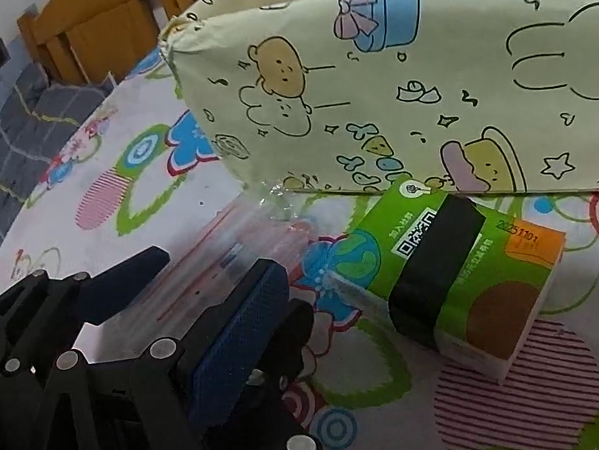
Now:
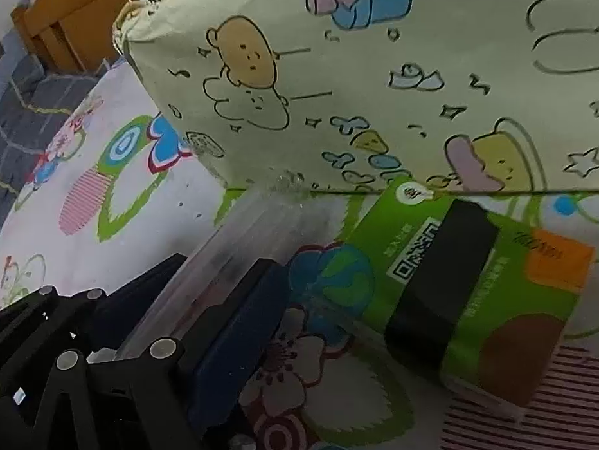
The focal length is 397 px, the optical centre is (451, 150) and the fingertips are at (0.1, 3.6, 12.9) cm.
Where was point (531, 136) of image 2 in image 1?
[511, 142]
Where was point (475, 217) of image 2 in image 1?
[465, 209]
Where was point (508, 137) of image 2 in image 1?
[493, 143]
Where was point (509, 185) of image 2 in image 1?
[495, 186]
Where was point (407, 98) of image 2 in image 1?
[410, 109]
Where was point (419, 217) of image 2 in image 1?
[418, 207]
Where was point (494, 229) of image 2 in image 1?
[481, 218]
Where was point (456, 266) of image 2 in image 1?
[449, 245]
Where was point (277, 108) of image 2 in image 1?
[302, 115]
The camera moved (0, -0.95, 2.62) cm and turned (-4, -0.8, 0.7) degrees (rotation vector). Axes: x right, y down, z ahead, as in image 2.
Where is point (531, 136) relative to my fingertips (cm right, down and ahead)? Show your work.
Match in image 1: (511, 142)
Lens distortion: small
With the camera's turn undone = (511, 142) rotated by (4, 0.8, -0.7) degrees = (517, 113)
Parallax in y = 113 - 136 = -23 px
Pixels from centre = 113 - 150 = -37 px
Depth = (focal length * move down - pixels from centre * move ahead) / parallax = (397 * (-0.95) - (-37) * 2.62) / (-23) = (-377.15 - (-96.94)) / (-23) = -280.21 / (-23) = 12.2 cm
Right of the camera = (x - centre x) * depth / focal length = (531 - 451) * 12.2 / 397 = 2.5 cm
Down from the camera = (y - centre y) * depth / focal length = (136 - 150) * 12.2 / 397 = -0.4 cm
From the fingertips = (right, down, depth) - fingertips = (2.5, -0.4, 12.2) - (0.1, 3.6, 12.9) = (2.4, -4.0, -0.7) cm
Between the fingers? no
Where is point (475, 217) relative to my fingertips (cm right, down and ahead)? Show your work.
Match in image 1: (465, 209)
Lens distortion: small
With the camera's turn undone = (465, 209) rotated by (4, 0.8, -0.7) degrees = (471, 181)
Parallax in y = 181 - 217 = -36 px
Pixels from centre = 181 - 150 = 31 px
Depth = (focal length * move down - pixels from centre * move ahead) / parallax = (397 * (-0.95) - 31 * 2.62) / (-36) = (-377.15 - 81.22) / (-36) = -458.37 / (-36) = 12.7 cm
Right of the camera = (x - centre x) * depth / focal length = (475 - 451) * 12.7 / 397 = 0.8 cm
Down from the camera = (y - centre y) * depth / focal length = (217 - 150) * 12.7 / 397 = 2.1 cm
From the fingertips = (right, down, depth) - fingertips = (0.8, 2.1, 12.7) - (0.1, 3.6, 12.9) = (0.7, -1.5, -0.2) cm
Between the fingers? maybe
